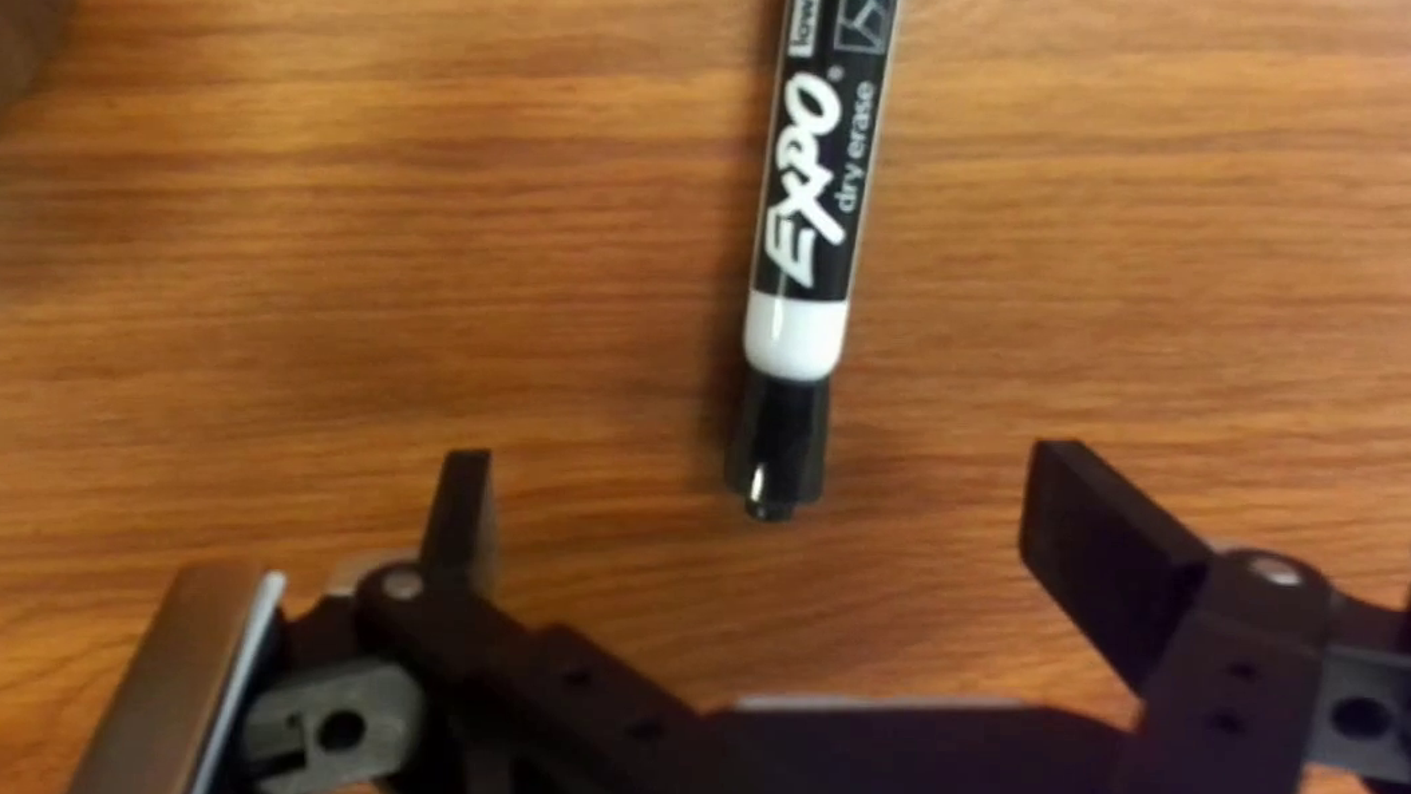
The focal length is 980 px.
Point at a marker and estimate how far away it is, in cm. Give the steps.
Location: (815, 263)
Edges: (763, 189), (866, 206)
Span in the image = sqrt((866 - 763)**2 + (206 - 189)**2) = 104 px
Physical span ~ 1.9 cm
Distance from the camera = focal length * physical span / span in the image = 980 * 1.9 / 104 = 17.9 cm
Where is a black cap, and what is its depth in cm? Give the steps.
Location: (774, 461)
Edges: (731, 442), (824, 451)
Span in the image = sqrt((824 - 731)**2 + (451 - 442)**2) = 93 px
Physical span ~ 1.9 cm
Distance from the camera = focal length * physical span / span in the image = 980 * 1.9 / 93 = 20.0 cm
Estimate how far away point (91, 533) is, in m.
0.205
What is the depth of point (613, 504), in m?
0.210
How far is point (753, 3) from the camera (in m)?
0.179
